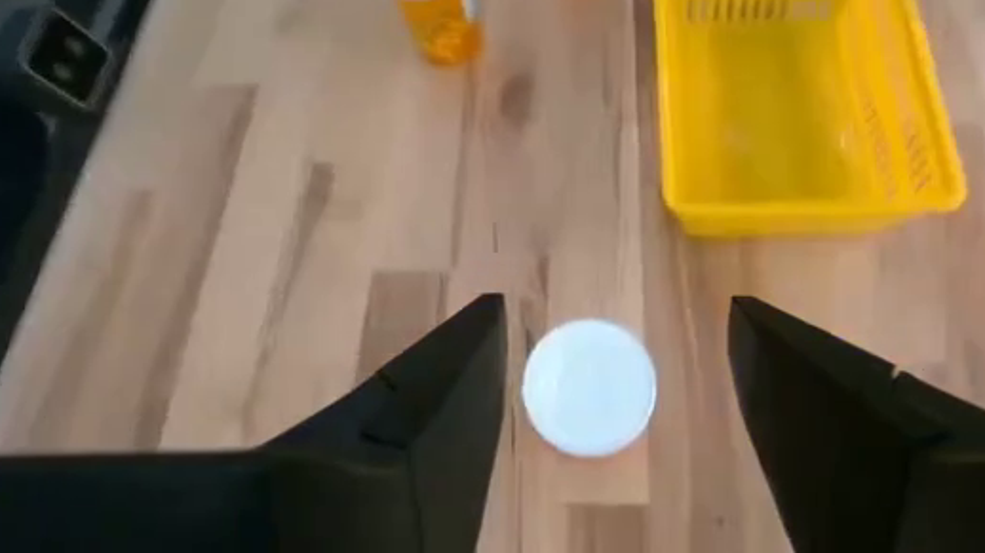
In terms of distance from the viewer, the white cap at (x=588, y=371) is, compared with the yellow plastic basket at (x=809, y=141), closer.
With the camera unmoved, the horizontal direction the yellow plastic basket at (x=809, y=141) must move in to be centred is left.
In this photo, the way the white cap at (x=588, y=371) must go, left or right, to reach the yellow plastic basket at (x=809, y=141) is right.
